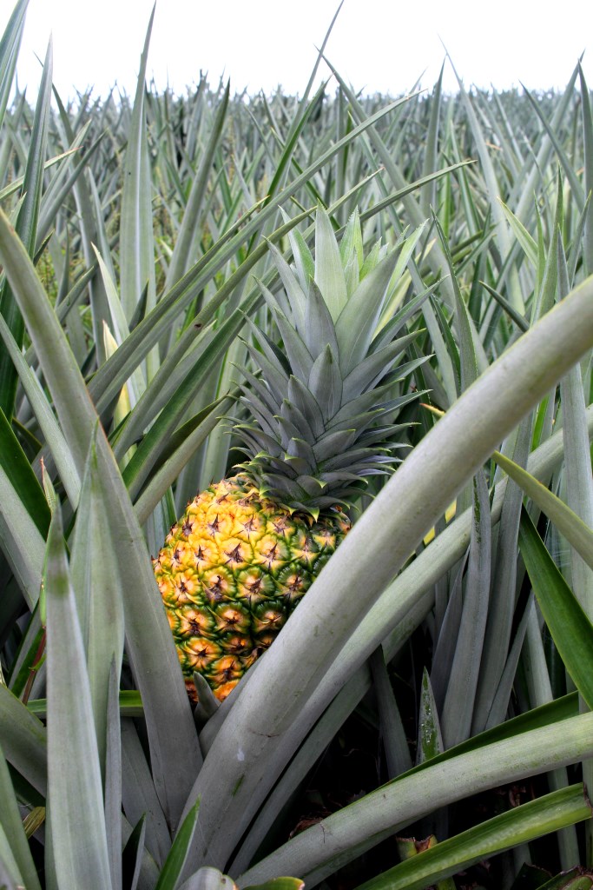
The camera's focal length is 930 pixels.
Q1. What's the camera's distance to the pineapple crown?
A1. It's about 56.3 cm away.

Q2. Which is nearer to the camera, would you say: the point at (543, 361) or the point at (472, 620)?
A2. The point at (543, 361), I think.

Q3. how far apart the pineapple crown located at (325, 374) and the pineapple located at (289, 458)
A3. I'd say 5.6 cm.

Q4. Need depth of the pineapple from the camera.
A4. Close to 56.9 cm.

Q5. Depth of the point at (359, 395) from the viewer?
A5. About 59.2 cm from the camera.

